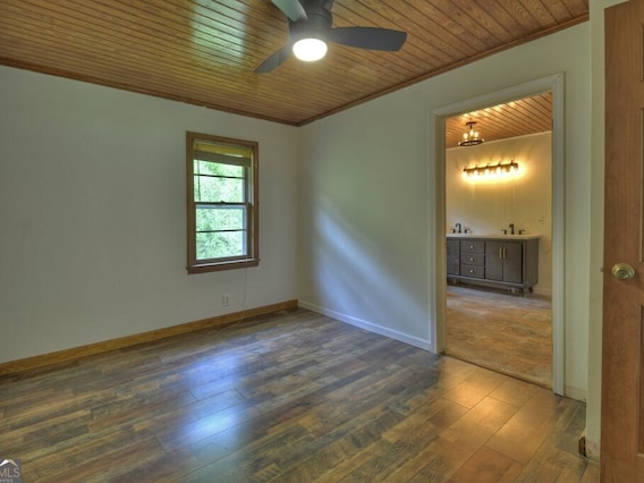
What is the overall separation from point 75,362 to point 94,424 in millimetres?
1188

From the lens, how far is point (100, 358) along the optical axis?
302 cm

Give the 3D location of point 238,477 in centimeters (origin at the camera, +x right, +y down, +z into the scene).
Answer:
(-40, 114, 163)

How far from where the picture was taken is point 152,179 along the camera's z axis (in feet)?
11.3

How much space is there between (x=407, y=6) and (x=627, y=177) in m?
1.52

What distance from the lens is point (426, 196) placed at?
3.15m

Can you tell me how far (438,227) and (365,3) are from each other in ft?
6.01

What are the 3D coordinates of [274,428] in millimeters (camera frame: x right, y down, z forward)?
(-282, 1112, 2029)

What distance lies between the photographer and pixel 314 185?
14.5 feet

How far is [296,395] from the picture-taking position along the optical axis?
94.9 inches

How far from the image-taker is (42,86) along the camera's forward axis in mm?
2799

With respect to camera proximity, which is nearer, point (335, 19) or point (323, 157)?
point (335, 19)

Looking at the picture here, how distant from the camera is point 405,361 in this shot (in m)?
2.98

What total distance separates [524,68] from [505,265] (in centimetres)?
363

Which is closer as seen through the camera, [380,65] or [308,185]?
[380,65]

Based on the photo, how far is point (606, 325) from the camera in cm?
158

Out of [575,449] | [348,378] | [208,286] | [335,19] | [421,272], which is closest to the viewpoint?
[575,449]

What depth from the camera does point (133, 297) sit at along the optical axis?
3354 mm

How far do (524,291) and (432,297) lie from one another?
3156 millimetres

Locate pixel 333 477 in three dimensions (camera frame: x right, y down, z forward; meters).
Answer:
(0.06, 1.13, 1.64)

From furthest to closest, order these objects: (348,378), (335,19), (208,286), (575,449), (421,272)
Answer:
(208,286) > (421,272) > (348,378) > (335,19) > (575,449)

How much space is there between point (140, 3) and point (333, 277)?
10.3 feet
